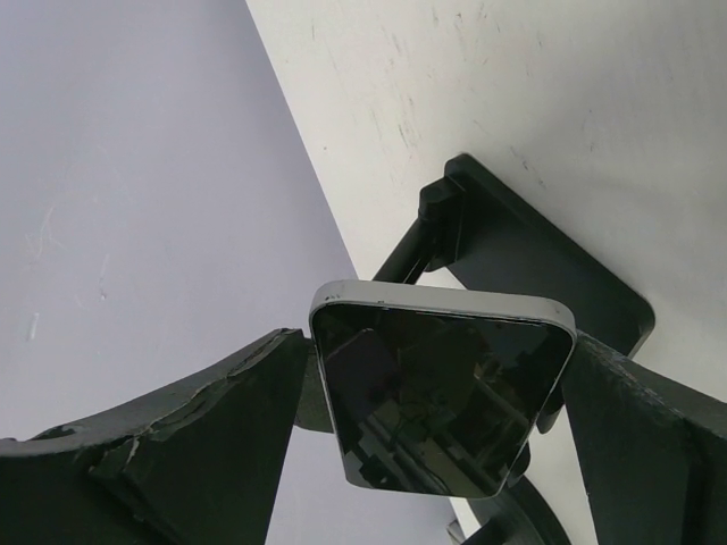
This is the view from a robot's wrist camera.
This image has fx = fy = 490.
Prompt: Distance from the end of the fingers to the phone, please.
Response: About 1.5 cm

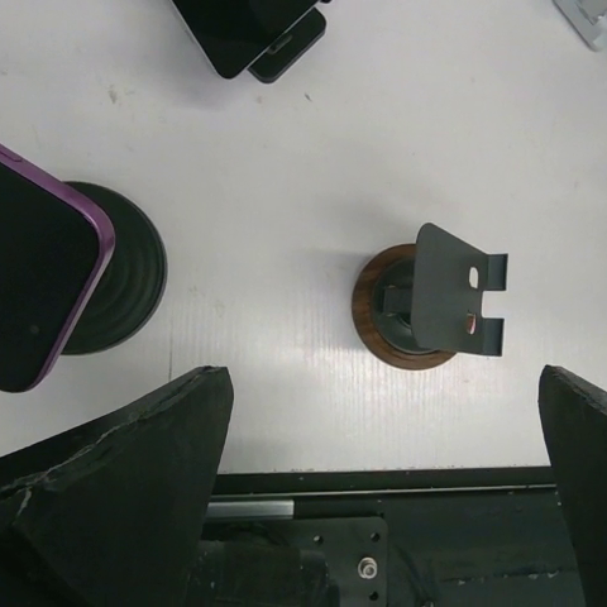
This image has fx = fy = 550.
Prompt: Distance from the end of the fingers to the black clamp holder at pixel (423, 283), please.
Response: About 14.7 cm

